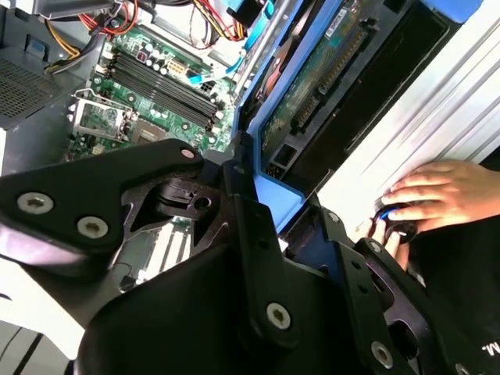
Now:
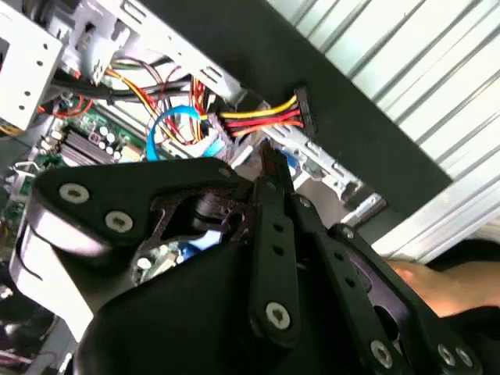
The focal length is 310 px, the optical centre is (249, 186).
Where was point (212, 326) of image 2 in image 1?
on the gripper
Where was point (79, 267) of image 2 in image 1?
on the gripper
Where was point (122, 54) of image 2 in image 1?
out of view
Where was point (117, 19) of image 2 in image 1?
out of view
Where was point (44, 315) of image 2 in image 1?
hidden
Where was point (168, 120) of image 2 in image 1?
[210, 7]
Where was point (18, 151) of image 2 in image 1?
[75, 82]
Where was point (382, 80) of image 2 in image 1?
out of view
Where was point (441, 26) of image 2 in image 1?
out of view
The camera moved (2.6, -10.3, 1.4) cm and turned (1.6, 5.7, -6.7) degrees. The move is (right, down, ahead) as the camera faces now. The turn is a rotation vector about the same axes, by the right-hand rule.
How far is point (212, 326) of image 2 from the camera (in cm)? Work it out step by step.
Match in image 1: it moves with the camera, so can't triangulate
Estimated depth ≈ 6.4 cm
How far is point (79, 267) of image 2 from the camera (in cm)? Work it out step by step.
Match in image 1: it moves with the camera, so can't triangulate
Estimated depth ≈ 6.9 cm
